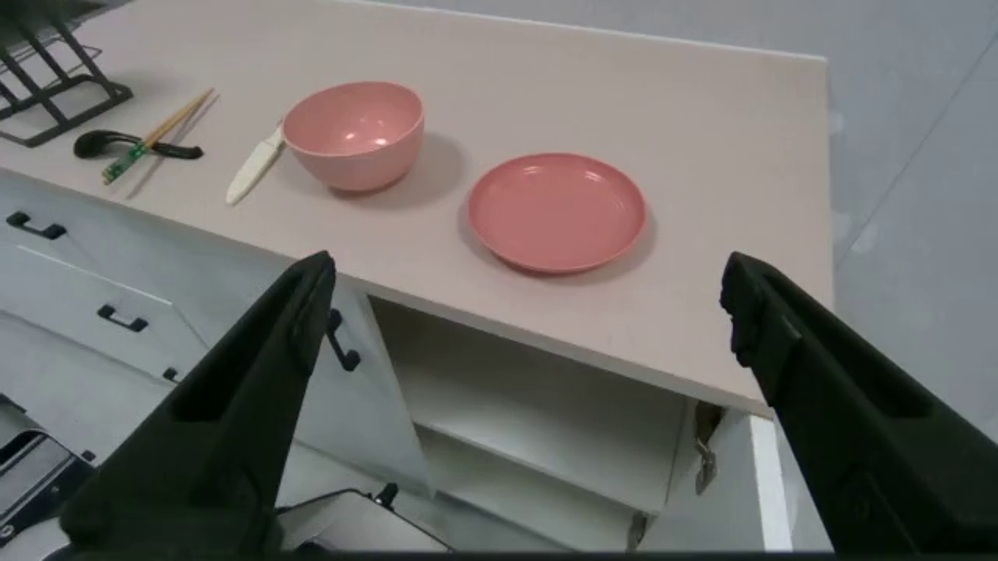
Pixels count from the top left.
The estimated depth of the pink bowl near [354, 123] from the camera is 22.4 inches.
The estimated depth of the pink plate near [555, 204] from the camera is 20.0 inches.
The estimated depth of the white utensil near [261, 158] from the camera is 22.9 inches.
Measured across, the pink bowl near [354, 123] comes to 5.6 inches.
